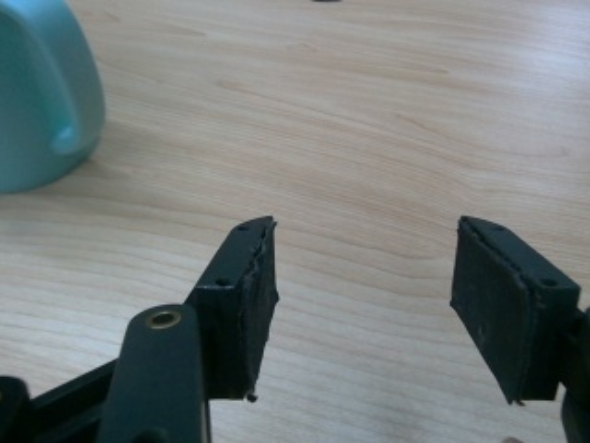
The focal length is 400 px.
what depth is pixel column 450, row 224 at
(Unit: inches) 7.3
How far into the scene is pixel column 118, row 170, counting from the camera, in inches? 8.5
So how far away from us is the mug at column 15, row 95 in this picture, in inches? 6.8
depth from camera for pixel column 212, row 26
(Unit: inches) 12.1
